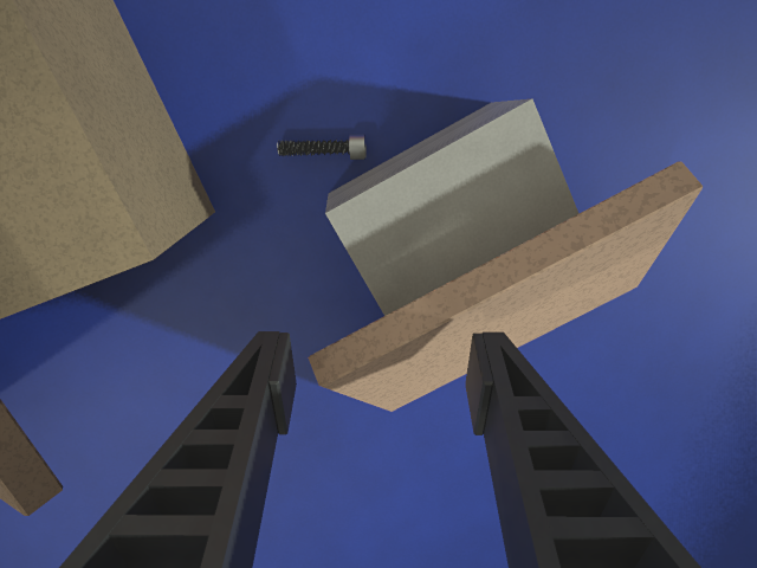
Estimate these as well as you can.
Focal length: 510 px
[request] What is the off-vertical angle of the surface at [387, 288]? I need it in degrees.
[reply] 90
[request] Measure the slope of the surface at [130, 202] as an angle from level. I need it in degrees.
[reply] 90
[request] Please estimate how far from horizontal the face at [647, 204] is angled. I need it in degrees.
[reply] 41
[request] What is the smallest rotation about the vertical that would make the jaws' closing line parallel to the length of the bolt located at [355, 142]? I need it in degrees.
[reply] 1
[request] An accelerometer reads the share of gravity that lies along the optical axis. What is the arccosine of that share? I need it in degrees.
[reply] 19
